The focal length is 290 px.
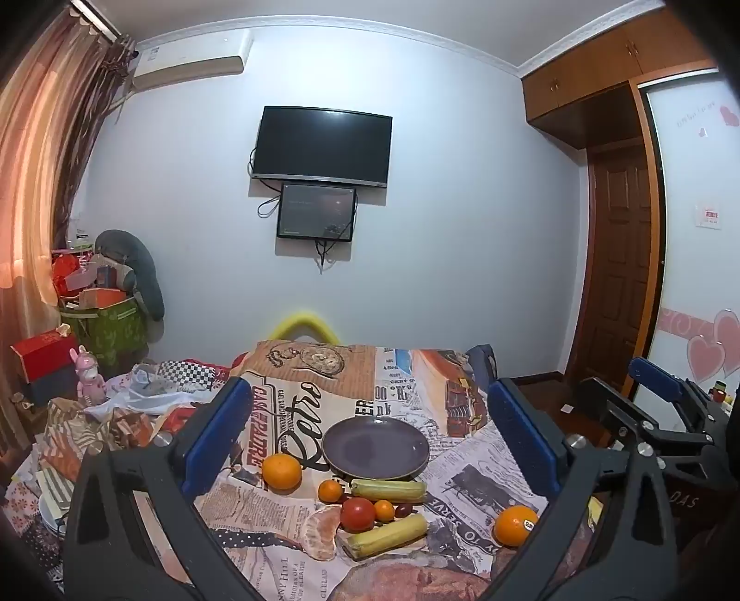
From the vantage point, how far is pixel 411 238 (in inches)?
63.07

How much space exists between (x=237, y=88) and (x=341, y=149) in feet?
2.661

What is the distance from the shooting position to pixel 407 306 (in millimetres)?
1670

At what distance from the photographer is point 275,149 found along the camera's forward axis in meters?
1.301

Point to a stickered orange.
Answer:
[514, 525]

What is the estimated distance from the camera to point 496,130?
1582 mm

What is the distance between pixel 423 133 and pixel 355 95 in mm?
476

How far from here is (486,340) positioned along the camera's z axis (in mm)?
1833

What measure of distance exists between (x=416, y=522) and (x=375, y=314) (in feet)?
4.513

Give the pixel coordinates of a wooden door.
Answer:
(615, 278)

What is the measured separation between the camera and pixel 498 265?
1.748 meters

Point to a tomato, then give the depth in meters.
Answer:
[357, 514], 0.288 meters

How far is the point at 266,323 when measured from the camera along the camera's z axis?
1522 millimetres

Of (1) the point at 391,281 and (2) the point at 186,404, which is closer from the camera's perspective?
(2) the point at 186,404

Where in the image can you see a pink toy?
[90, 377]

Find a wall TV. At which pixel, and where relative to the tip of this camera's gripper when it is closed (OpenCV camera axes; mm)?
(324, 146), offset (-248, -842, 1219)

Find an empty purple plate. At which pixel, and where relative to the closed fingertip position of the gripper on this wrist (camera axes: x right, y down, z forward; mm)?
(376, 447), offset (10, 242, 343)

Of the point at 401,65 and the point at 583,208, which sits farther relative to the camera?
the point at 583,208

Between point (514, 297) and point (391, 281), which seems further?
point (514, 297)

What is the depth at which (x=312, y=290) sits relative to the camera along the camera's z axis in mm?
1545

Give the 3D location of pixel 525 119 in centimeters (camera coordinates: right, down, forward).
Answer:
(117.1, -135.6, 160.5)

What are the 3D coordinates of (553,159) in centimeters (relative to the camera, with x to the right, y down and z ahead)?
(144.0, -109.2, 171.3)

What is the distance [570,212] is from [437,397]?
207.4 cm
